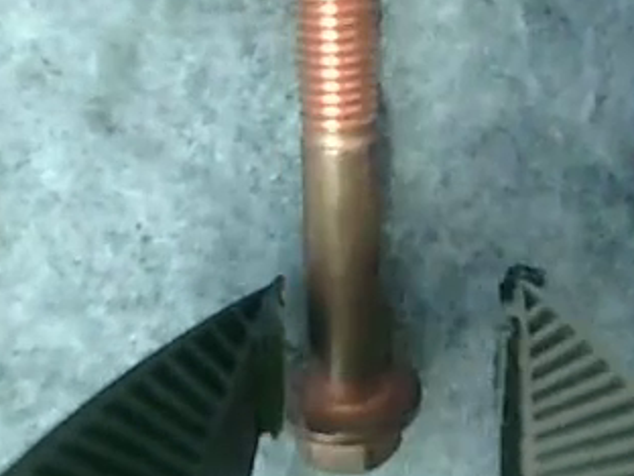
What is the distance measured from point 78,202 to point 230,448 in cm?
3.7

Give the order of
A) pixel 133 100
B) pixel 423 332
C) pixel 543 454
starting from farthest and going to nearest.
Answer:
pixel 423 332 → pixel 133 100 → pixel 543 454

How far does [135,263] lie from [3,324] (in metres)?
0.020

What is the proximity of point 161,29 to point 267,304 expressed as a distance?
3.7cm

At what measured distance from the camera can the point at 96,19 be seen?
106 mm

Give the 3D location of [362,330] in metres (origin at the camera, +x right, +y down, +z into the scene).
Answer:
(0.006, 0.012, 0.122)

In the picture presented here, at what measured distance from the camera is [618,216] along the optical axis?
5.09 inches

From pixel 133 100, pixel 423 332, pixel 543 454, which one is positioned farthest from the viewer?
pixel 423 332

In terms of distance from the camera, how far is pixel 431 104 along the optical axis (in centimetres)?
11.7

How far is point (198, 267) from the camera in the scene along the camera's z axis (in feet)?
0.412

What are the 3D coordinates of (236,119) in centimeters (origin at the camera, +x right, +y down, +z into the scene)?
(-1.0, -1.5, 11.5)

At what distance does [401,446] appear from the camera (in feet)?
0.484

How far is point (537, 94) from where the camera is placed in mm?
118

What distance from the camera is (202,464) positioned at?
9.5 cm

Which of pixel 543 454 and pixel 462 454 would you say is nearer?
pixel 543 454

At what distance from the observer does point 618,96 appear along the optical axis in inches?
4.69

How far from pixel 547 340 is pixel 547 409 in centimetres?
1.2

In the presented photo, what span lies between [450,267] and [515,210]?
0.040 feet

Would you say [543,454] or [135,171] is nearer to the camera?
[543,454]

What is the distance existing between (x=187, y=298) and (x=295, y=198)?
21mm

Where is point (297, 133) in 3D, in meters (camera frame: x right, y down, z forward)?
(-0.002, -0.013, 0.117)

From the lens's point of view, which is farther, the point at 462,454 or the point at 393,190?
the point at 462,454

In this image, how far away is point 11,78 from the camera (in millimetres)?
109
